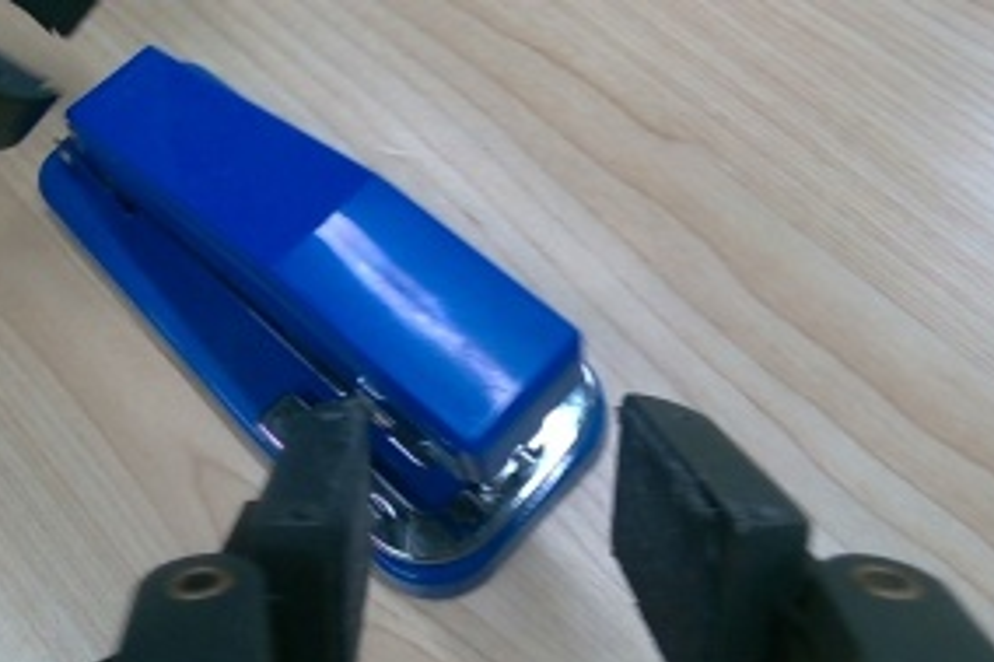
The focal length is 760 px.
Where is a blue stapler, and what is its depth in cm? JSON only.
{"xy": [306, 288], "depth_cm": 8.8}
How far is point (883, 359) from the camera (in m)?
0.158
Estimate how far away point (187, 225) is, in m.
0.105
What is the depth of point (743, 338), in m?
0.161
